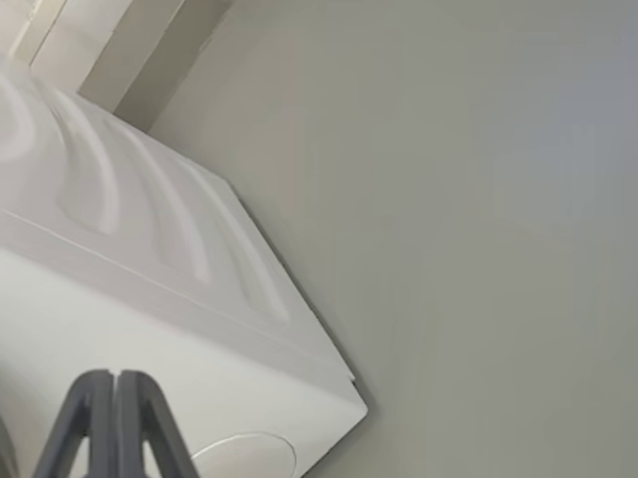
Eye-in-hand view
Of pixel x=464, y=124 and pixel x=603, y=273, which lies nearer to the camera? Answer: pixel x=603, y=273
Depth ordering question: pixel x=413, y=15 in front of pixel x=82, y=112 relative to the camera? Answer: no
how far away is pixel x=82, y=112 from pixel x=464, y=124
No need to be exact. Don't use digits. Answer: three hundred thirty-four millimetres
